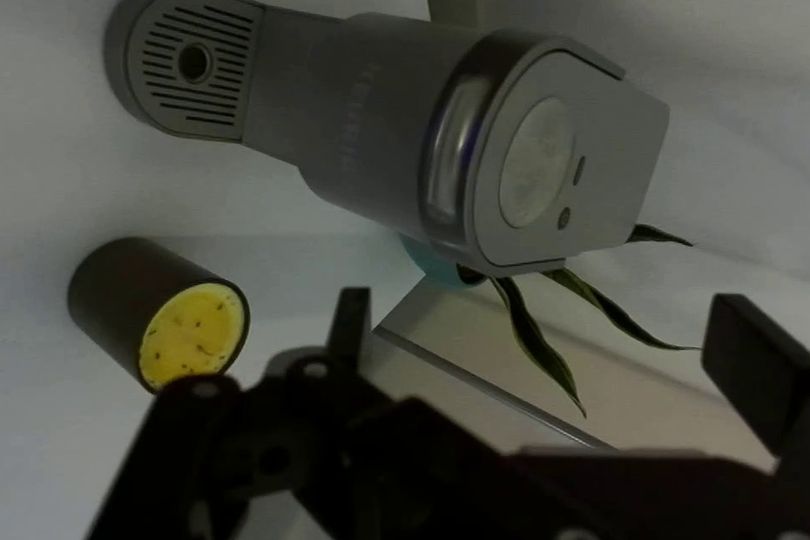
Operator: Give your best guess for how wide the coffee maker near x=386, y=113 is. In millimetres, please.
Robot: 112 mm
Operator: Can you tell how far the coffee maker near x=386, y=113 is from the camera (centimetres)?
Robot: 31.1 cm
